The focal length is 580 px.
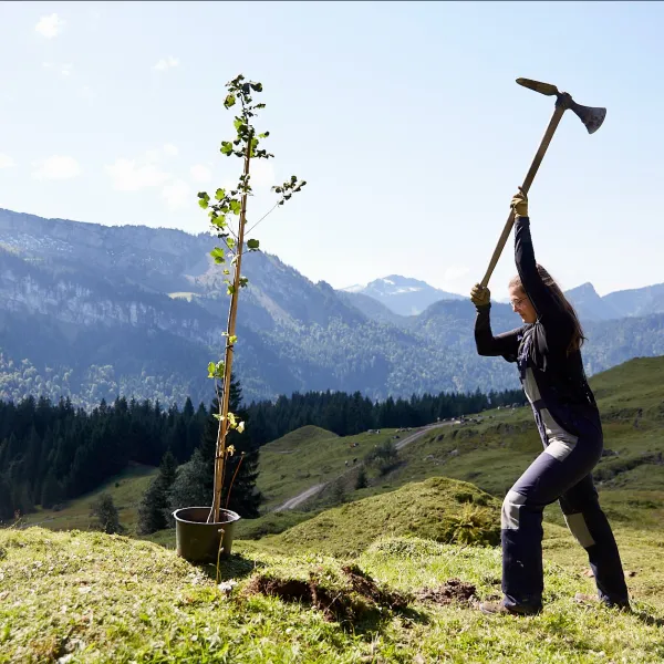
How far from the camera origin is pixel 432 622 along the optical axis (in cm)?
629

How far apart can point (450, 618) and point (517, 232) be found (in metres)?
4.42

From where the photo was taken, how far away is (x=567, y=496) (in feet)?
23.5

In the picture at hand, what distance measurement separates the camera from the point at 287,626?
5562mm

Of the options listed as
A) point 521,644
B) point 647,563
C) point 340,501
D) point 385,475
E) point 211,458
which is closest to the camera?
point 521,644

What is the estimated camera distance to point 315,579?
6.47 m

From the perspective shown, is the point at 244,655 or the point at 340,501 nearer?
the point at 244,655

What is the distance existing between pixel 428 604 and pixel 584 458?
2588 mm

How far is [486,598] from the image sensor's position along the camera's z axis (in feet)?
24.2

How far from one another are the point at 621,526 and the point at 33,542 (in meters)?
20.9

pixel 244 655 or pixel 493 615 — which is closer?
pixel 244 655

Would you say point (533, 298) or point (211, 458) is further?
point (211, 458)

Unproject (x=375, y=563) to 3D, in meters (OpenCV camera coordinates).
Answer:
(0.86, 4.56, 11.40)

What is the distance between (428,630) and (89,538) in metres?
8.04

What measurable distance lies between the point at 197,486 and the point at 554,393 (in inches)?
2218

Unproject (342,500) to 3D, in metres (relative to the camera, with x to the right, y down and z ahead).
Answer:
(0.78, 12.55, 43.09)

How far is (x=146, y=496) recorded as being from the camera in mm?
68750

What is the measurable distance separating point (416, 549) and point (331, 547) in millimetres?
4201

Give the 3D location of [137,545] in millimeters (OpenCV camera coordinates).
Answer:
(-3736, 4097, 11148)

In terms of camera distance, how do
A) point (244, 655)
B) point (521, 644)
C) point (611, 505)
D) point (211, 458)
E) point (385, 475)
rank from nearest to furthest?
point (244, 655) → point (521, 644) → point (611, 505) → point (211, 458) → point (385, 475)

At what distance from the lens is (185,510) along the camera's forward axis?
945 centimetres

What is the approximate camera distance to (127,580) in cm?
684

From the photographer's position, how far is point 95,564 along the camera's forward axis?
802 cm
